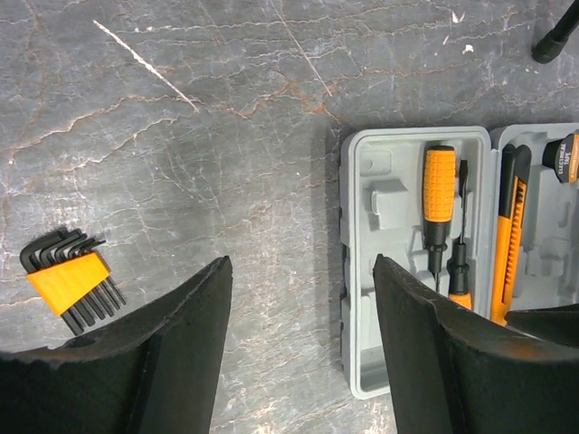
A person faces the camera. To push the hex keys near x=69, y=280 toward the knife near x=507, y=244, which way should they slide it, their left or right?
left
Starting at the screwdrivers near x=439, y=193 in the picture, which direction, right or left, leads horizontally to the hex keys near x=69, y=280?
left
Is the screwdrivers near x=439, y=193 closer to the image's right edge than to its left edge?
yes
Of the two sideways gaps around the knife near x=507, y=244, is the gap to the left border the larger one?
yes
